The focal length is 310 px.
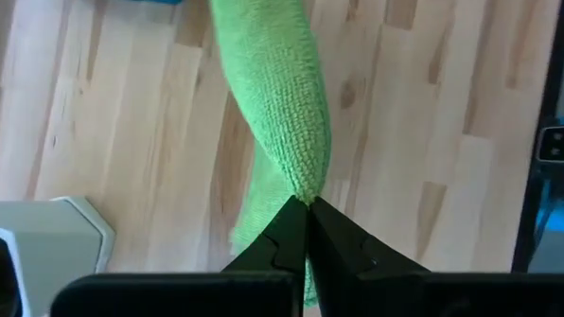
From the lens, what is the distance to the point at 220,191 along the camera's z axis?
1.298 feet

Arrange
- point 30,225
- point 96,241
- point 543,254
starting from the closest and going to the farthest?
point 30,225 < point 96,241 < point 543,254

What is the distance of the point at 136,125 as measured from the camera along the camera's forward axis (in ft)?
1.298

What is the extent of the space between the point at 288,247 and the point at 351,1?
0.408 meters

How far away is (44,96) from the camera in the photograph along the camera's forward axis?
395 millimetres

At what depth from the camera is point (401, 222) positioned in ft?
1.295

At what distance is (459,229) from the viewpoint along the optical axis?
1.294 ft

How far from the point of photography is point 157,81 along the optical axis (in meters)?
0.396

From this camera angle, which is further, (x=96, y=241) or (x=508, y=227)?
(x=508, y=227)

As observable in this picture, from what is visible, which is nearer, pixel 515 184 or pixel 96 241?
pixel 96 241

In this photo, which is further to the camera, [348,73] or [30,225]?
[348,73]

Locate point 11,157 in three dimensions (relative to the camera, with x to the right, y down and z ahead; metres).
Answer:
(-0.351, -0.001, 0.394)

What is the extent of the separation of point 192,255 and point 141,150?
0.151 m

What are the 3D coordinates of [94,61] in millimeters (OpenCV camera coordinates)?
(-245, -126, 396)

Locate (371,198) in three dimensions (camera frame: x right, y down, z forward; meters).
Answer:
(0.115, 0.051, 0.395)

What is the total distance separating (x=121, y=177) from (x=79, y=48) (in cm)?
17.7

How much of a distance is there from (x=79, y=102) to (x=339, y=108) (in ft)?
1.106

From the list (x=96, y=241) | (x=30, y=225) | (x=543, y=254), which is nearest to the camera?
(x=30, y=225)

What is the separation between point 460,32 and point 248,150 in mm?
316

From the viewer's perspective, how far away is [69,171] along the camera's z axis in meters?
0.395

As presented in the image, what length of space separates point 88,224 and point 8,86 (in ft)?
0.705

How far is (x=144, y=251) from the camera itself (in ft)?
1.295

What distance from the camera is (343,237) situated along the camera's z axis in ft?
0.239
